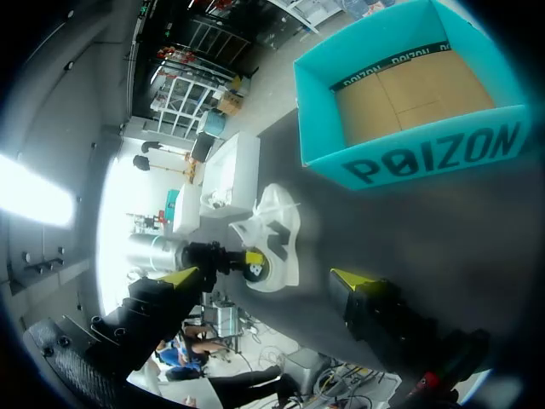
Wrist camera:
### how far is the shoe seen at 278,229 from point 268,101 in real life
Around 234.3 cm.

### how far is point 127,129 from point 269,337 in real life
Around 564.1 cm.

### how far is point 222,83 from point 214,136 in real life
Around 192.2 cm.

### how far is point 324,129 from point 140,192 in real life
Around 466.3 cm.

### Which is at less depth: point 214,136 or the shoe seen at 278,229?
The shoe seen at 278,229 is the nearer one.

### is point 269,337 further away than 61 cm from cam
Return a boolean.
True

